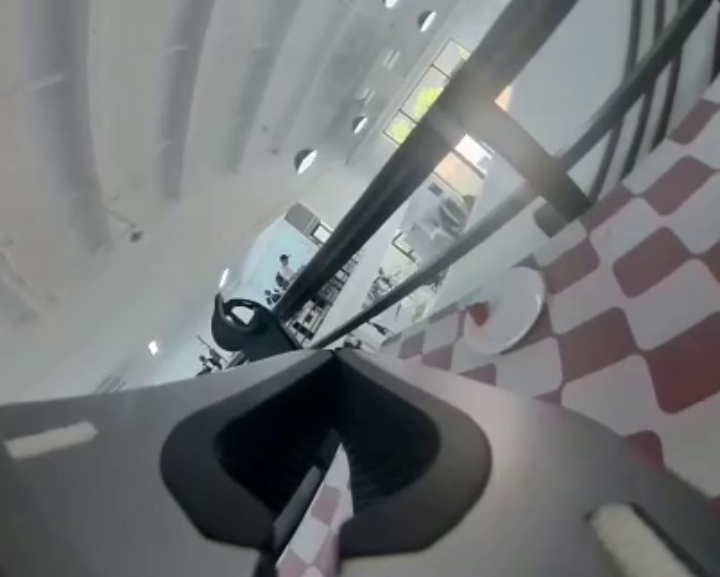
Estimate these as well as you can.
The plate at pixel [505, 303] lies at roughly 46.3 cm from the camera.
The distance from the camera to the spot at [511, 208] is 51.1 cm.
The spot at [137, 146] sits 264.7 cm from the camera.
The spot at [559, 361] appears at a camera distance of 30.8 cm.
